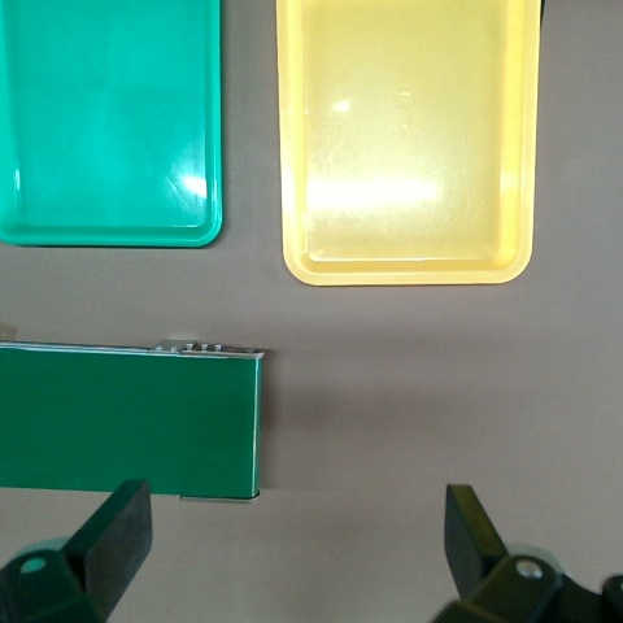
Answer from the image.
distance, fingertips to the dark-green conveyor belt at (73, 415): 434 mm
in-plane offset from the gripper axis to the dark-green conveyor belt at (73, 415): 254 mm left, then 85 mm down
